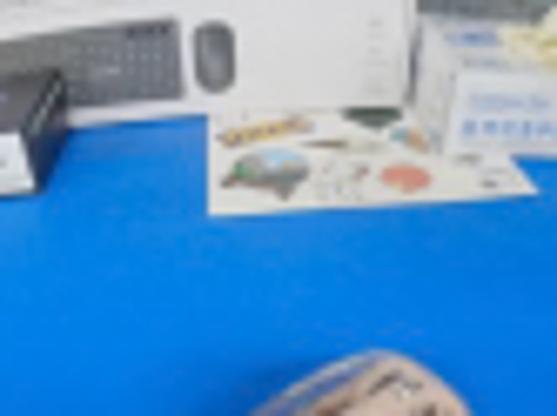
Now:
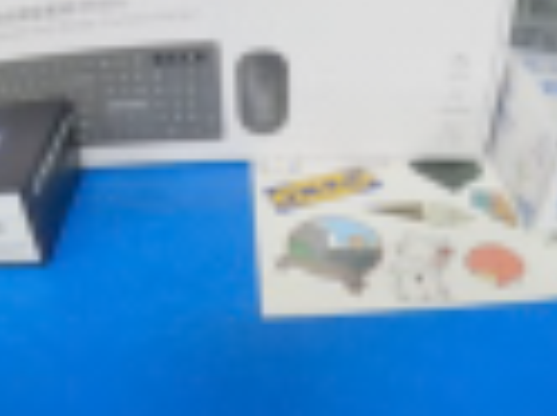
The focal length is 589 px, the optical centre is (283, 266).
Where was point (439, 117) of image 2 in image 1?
[362, 70]
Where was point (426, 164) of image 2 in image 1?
[354, 112]
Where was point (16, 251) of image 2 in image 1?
[16, 182]
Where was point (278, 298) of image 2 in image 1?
[223, 205]
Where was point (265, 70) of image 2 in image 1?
[215, 39]
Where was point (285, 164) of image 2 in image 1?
[236, 116]
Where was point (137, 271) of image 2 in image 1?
[113, 194]
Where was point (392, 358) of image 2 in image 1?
[312, 241]
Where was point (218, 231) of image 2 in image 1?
[178, 165]
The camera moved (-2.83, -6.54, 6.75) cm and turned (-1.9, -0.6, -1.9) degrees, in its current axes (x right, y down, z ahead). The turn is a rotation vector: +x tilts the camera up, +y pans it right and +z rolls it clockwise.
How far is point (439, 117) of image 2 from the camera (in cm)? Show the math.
In image 1: (362, 70)
Lens distortion: too large to triangulate
Depth by eye ≈ 35.5 cm
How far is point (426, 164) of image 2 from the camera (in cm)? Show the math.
In image 1: (354, 112)
Lens distortion: small
Corrected for the turn = (354, 112) rotated by (1.9, 0.6, 1.9) degrees = (366, 93)
Shift in y = 93 - 164 = -71 px
Pixels from centre = 93 - 266 = -173 px
Depth = (focal length * move down - pixels from centre * move ahead) / shift = (589 * (-6.54) - (-173) * 6.75) / (-71) = (-3852.06 - (-1167.75)) / (-71) = -2684.31 / (-71) = 37.8 cm
